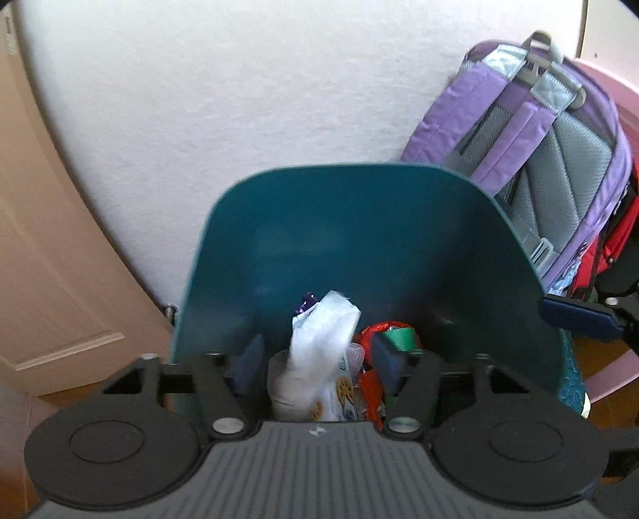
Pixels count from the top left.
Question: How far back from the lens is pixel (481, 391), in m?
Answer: About 0.066 m from the camera.

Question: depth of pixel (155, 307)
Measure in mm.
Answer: 664 mm.

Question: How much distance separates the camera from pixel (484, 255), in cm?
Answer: Estimated at 22.8 cm.

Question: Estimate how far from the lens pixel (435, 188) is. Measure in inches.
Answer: Approximately 10.0 in.

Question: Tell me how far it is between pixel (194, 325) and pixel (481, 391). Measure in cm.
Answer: My estimate is 15.3 cm.

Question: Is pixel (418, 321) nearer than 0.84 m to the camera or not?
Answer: yes

